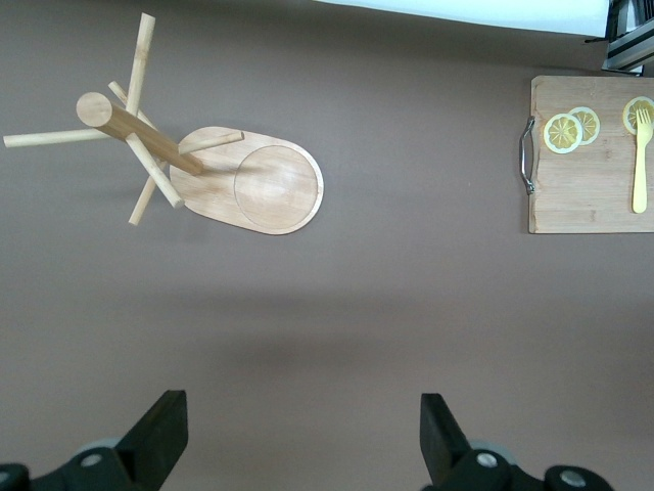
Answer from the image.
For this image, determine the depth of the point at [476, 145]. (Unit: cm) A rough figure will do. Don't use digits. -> Sixty centimetres
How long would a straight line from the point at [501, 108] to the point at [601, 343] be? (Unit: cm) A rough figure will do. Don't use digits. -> Forty-one centimetres
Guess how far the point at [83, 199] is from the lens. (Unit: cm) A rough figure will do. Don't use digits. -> Fifty-six centimetres
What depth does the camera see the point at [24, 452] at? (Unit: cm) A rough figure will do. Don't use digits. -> Fifty-seven centimetres
